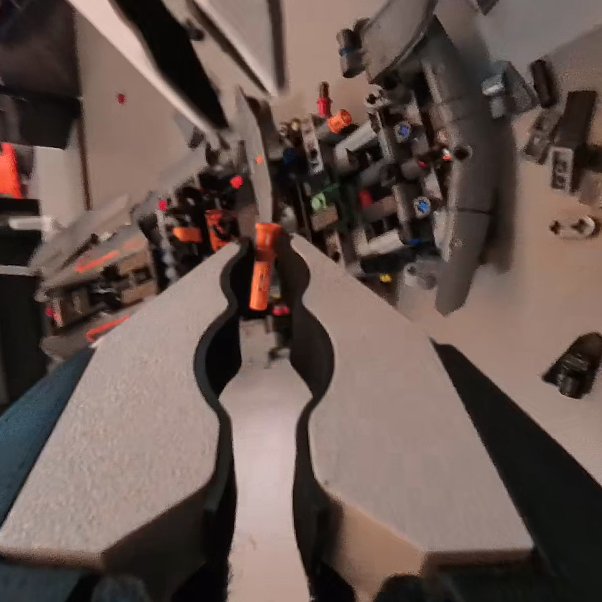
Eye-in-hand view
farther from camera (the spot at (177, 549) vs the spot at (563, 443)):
spot at (563, 443)
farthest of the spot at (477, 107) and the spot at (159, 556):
spot at (477, 107)
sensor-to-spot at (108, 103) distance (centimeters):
48
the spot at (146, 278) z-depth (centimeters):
29
